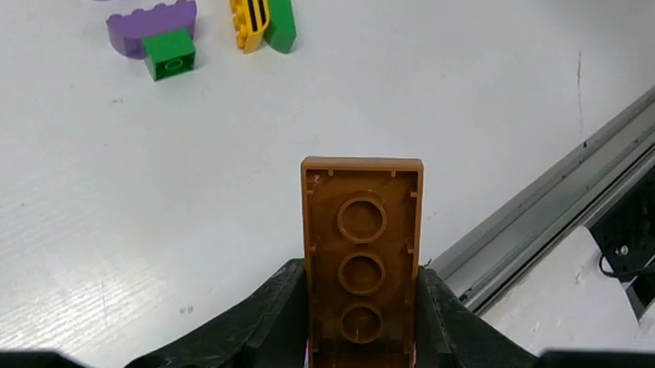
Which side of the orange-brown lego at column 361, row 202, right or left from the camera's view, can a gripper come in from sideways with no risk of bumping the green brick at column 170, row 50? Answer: Right
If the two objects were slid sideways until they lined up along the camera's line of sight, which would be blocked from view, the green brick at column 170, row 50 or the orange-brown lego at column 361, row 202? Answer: The green brick
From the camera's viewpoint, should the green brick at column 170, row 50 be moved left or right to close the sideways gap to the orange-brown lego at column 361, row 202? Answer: Right
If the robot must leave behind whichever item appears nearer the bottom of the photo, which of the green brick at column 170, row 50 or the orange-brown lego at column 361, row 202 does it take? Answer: The green brick
